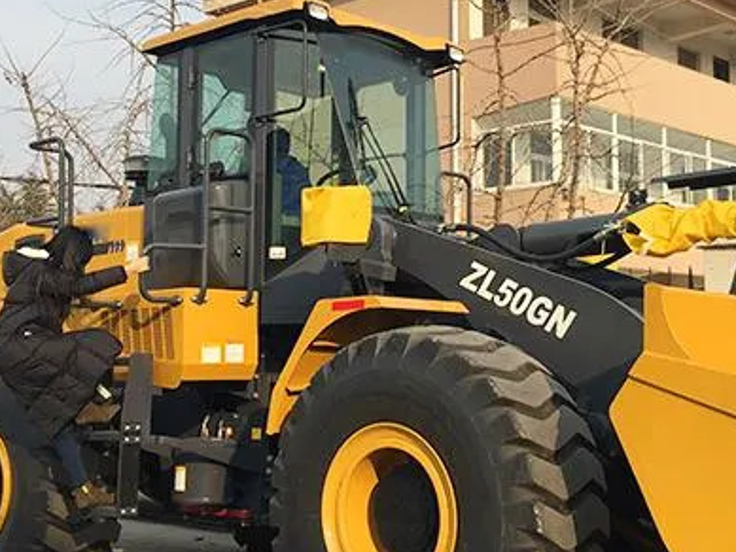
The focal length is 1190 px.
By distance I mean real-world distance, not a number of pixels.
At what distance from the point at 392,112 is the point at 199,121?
110cm

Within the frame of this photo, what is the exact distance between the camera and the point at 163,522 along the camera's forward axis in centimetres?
1021

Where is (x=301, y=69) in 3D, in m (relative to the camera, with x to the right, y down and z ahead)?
(-0.35, -1.11, 6.33)

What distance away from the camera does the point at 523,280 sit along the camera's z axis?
5.27 metres

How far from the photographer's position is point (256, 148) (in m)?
6.32

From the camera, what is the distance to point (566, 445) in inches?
176

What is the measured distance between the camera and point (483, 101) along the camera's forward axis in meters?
18.6

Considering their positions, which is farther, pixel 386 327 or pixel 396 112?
pixel 396 112

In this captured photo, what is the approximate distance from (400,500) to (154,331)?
1985mm

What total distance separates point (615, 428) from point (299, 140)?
2722 mm

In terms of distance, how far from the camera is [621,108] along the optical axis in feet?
72.7

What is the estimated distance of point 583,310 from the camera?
16.4 ft

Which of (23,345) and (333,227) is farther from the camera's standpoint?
(23,345)

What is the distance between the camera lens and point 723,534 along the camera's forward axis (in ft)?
13.3

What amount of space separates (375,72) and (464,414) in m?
2.71

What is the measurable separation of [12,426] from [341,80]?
2637 mm

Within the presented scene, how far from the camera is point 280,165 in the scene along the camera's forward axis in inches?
251

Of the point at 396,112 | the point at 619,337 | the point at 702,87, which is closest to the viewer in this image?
the point at 619,337

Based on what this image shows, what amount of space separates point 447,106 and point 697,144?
17506 millimetres

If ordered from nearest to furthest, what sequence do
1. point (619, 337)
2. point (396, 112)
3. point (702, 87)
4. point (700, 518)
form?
point (700, 518)
point (619, 337)
point (396, 112)
point (702, 87)

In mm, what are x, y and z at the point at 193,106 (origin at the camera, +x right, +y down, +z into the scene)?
(-996, -973, 6848)

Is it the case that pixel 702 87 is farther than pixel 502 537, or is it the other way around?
pixel 702 87

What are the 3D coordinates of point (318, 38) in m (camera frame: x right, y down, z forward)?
(-0.27, -1.29, 6.43)
